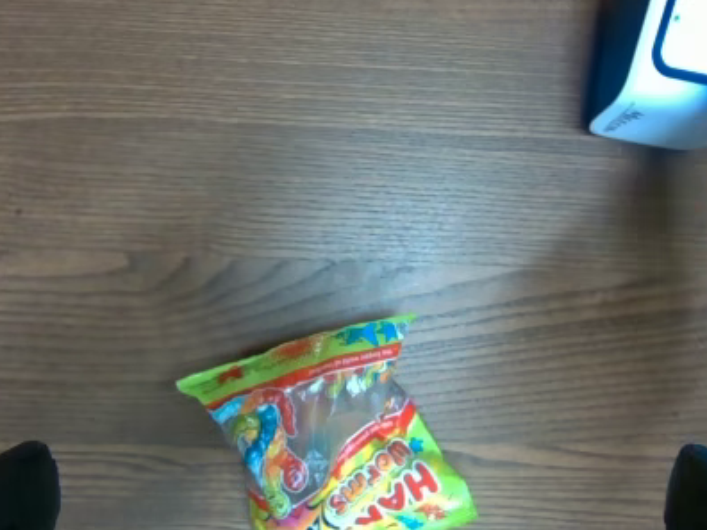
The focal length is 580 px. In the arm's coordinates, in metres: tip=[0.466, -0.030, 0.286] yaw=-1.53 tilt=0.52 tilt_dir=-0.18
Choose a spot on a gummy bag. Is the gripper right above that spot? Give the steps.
Gummy bag: at (357, 491)
Where the gripper would land: (298, 349)
Gap right in the image: about 0.037 m
Gap up in the image: about -0.089 m
Image right, in the arm's axes = (cos(yaw), sin(yaw)) = (cos(-1.53), sin(-1.53)) = (0.041, -0.999)
Image up, in the arm's axes = (-sin(yaw), cos(yaw)) = (0.999, 0.041)
Move = gap right * image right + gap up * image up = 0.037 * (0.041, -0.999) + (-0.089) * (0.999, 0.041) = (-0.087, -0.041) m
Target = tip + move = (0.466, -0.030) + (-0.087, -0.041) = (0.379, -0.071) m
Length of the move = sqrt((-0.087)^2 + (-0.041)^2) = 0.096 m
Lined up (within 0.02 m)? 0.096 >= 0.02, so no
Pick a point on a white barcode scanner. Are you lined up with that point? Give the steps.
White barcode scanner: at (695, 18)
Where the gripper would land: (298, 349)
Gap right in the image: about 0.228 m
Gap up in the image: about 0.198 m
Image right, in the arm's axes = (cos(yaw), sin(yaw)) = (cos(-1.53), sin(-1.53)) = (0.041, -0.999)
Image up, in the arm's axes = (-sin(yaw), cos(yaw)) = (0.999, 0.041)
Move = gap right * image right + gap up * image up = 0.228 * (0.041, -0.999) + 0.198 * (0.999, 0.041) = (0.207, -0.220) m
Target = tip + move = (0.466, -0.030) + (0.207, -0.220) = (0.673, -0.250) m
Length of the move = sqrt(0.207^2 + (-0.220)^2) = 0.302 m
Lined up (within 0.02 m)? 0.302 >= 0.02, so no
